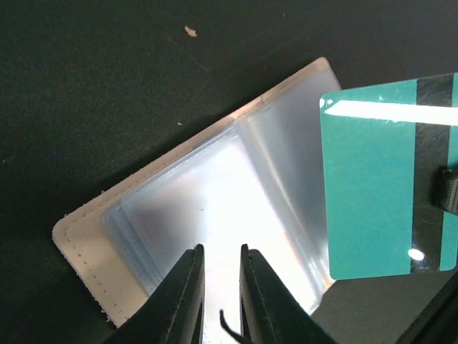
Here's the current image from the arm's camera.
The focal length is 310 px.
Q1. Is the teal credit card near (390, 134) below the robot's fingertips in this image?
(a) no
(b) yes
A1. a

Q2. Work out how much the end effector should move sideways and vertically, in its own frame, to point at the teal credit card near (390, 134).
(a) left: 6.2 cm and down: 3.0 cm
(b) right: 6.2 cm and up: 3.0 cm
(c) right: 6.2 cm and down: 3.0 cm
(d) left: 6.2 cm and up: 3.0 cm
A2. b

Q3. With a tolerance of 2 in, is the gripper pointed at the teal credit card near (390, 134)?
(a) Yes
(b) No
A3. b

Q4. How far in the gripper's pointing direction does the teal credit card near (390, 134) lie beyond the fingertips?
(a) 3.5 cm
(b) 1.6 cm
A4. a

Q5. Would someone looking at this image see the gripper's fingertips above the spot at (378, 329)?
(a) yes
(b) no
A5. a

